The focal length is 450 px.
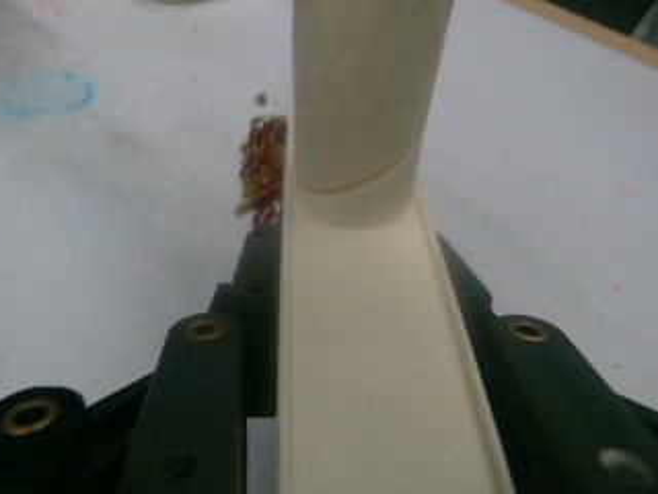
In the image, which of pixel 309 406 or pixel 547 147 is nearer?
pixel 309 406

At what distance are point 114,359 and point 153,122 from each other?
0.473 ft

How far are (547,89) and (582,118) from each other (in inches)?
1.39

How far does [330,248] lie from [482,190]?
0.630ft

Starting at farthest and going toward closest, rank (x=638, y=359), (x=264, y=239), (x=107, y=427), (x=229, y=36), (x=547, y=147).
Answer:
(x=229, y=36) → (x=547, y=147) → (x=638, y=359) → (x=264, y=239) → (x=107, y=427)

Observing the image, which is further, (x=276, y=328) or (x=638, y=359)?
(x=638, y=359)

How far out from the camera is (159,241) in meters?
0.202

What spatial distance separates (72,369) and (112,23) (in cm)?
26.1

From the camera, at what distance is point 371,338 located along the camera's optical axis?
0.076m

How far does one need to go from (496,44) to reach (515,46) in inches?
0.61

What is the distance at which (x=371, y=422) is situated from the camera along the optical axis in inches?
2.64

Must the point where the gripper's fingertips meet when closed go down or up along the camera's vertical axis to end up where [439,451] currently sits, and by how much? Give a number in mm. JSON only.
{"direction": "down", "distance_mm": 23}

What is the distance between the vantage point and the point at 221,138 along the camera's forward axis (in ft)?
0.823

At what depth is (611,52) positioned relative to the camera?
39.6 centimetres

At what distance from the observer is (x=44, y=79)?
0.855 ft

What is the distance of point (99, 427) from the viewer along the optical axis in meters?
0.062

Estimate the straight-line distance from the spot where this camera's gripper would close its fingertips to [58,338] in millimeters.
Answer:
123

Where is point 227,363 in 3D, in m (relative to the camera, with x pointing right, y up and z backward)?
(-0.015, -0.017, -0.064)

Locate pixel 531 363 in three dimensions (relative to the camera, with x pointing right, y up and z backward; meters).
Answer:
(0.030, -0.017, -0.067)

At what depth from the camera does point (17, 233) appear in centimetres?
19.2

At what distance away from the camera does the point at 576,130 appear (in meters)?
0.312

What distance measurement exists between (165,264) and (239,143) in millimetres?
90

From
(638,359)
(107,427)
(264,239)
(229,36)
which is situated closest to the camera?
(107,427)

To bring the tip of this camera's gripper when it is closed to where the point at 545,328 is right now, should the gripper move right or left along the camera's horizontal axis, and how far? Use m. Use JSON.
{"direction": "right", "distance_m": 0.033}

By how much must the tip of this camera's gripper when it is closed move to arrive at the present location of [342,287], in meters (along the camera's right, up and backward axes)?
(0.000, -0.001, 0.029)

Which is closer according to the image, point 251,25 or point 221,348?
point 221,348

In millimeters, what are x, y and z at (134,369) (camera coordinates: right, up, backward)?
(-74, -46, -165)
